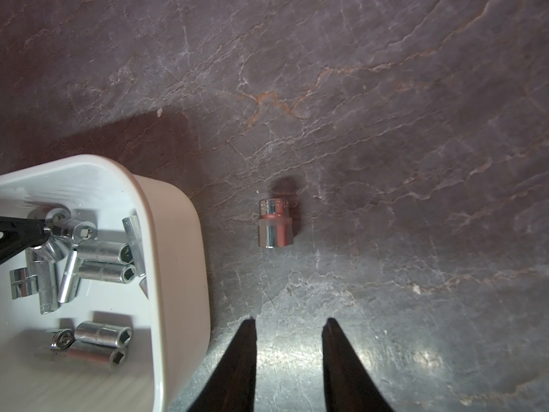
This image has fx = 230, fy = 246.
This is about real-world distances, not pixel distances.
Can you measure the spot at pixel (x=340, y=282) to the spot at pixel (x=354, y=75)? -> Taking depth into account, the spot at pixel (x=340, y=282) and the spot at pixel (x=354, y=75) are 13.2 cm apart.
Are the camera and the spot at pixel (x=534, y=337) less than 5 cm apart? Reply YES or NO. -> NO
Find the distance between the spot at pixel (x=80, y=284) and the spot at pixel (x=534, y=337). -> Taking depth into account, the spot at pixel (x=80, y=284) and the spot at pixel (x=534, y=337) are 34.3 cm apart.
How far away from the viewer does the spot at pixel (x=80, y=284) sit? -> The range from the camera to the spot at pixel (x=80, y=284) is 22.7 cm.
